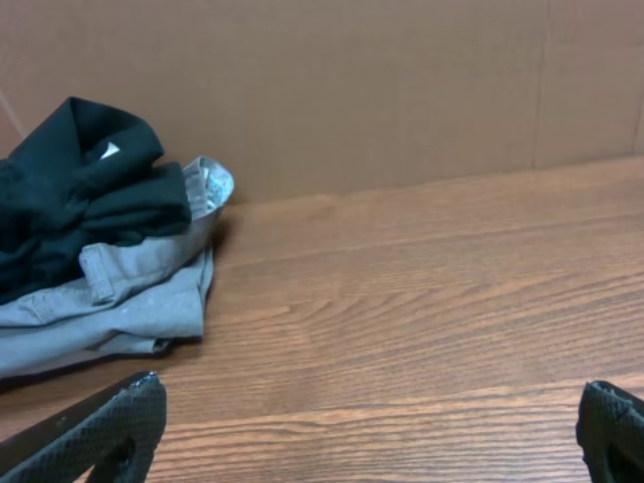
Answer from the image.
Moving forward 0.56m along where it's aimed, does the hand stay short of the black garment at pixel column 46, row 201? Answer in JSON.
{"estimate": false}

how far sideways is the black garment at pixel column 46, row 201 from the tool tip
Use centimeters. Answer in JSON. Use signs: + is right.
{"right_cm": -26}

